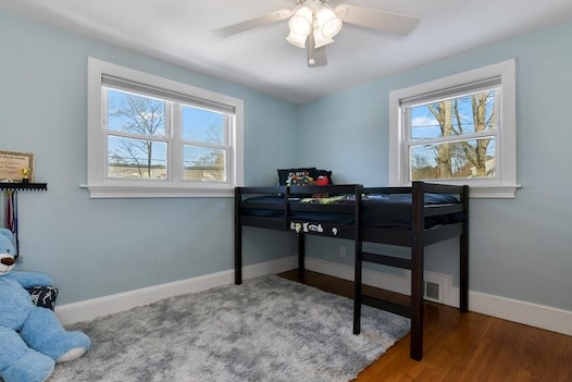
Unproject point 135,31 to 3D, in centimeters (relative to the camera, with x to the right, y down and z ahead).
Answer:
(-106, -112, 203)

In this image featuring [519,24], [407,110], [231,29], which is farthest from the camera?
[407,110]

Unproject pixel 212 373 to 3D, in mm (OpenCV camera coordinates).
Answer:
(-373, 934, 1456)

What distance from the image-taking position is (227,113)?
293 cm

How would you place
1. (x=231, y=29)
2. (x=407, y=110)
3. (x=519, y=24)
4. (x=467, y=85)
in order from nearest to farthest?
1. (x=231, y=29)
2. (x=519, y=24)
3. (x=467, y=85)
4. (x=407, y=110)

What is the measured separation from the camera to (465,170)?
7.73ft

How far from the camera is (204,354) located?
1.63m

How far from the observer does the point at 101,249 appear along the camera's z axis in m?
2.18

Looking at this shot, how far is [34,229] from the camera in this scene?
6.27 ft

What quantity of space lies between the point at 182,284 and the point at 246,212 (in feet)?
2.86

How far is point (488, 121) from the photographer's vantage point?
225 centimetres

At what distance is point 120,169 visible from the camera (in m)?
2.33

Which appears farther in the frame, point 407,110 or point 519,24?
point 407,110

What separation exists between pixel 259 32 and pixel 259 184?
1591 mm

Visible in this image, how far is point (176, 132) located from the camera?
8.53ft

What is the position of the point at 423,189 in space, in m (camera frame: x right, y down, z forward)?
(0.79, -0.01, 1.60)

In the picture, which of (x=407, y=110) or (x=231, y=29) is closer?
(x=231, y=29)

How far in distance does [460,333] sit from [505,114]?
1600 millimetres

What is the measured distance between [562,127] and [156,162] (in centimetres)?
307

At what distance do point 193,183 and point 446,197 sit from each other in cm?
218

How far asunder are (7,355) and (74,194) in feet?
3.40

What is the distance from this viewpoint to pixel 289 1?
170cm

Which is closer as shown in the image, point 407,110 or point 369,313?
point 369,313
